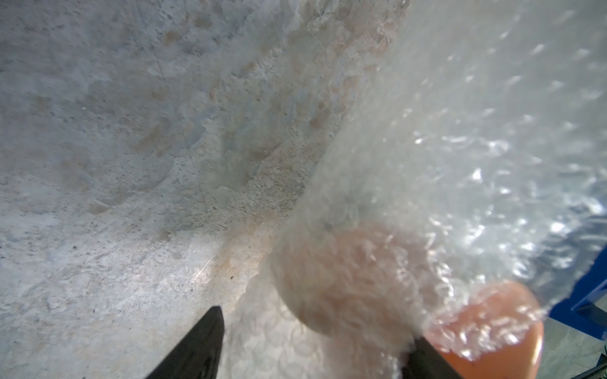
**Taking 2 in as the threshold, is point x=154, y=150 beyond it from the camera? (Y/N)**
Y.

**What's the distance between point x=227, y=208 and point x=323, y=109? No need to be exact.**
9 cm.

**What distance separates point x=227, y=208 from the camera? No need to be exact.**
14 cm.

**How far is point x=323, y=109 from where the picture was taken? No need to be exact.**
14 cm.

